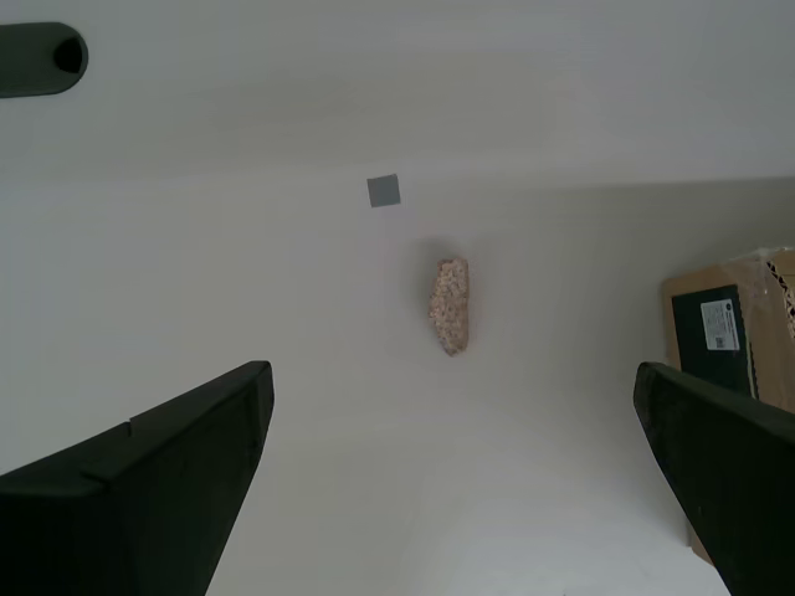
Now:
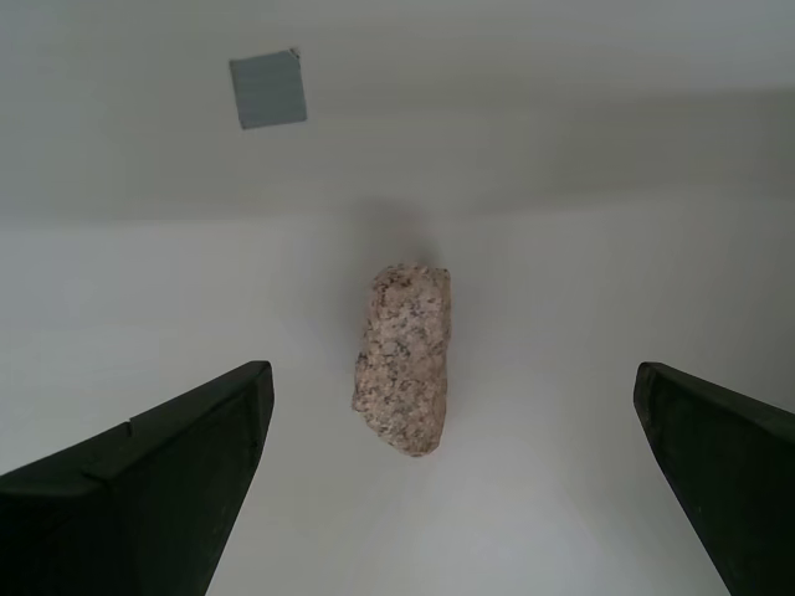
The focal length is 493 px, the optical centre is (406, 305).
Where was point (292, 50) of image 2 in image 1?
[394, 174]
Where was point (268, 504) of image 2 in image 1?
[378, 391]
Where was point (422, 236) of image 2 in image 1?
[454, 253]
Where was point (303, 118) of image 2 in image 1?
[399, 202]
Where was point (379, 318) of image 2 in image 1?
[439, 276]
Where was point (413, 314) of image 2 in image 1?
[453, 275]
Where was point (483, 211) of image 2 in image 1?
[482, 241]
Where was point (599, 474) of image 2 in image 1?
[548, 371]
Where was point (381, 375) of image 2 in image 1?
[441, 300]
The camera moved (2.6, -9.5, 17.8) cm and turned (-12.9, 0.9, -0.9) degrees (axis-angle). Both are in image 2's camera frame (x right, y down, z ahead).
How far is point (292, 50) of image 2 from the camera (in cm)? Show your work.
In image 1: (394, 174)
Lens distortion: small
Corrected for the turn = (394, 174) rotated by (12.9, -0.9, 0.9) degrees = (388, 45)
Disparity in x = 388 - 292 = 96 px
Pixels from centre = 388 - 406 = -18 px
Depth = (focal length * move right - pixels from centre * move ahead) / disparity = (493 * 2.6 - (-18) * 17.8) / 96 = (1281.8 - (-320.4)) / 96 = 1602.2 / 96 = 16.7 cm
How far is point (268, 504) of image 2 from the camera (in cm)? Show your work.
In image 1: (378, 391)
Lens distortion: small
Corrected for the turn = (378, 391) rotated by (12.9, -0.9, 0.9) degrees = (370, 279)
Disparity in y = 279 - 504 = -225 px
Pixels from centre = 279 - 305 = -26 px
Depth = (focal length * move down - pixels from centre * move ahead) / disparity = (493 * (-9.5) - (-26) * 17.8) / (-225) = (-4683.5 - (-462.8)) / (-225) = -4220.7 / (-225) = 18.8 cm
